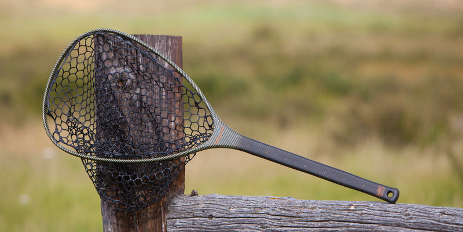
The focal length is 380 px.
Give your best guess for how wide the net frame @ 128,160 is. My estimate is 28.8 cm.
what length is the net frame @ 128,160 41.7 cm or so.
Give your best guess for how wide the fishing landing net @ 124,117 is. Maybe 33.8 cm.
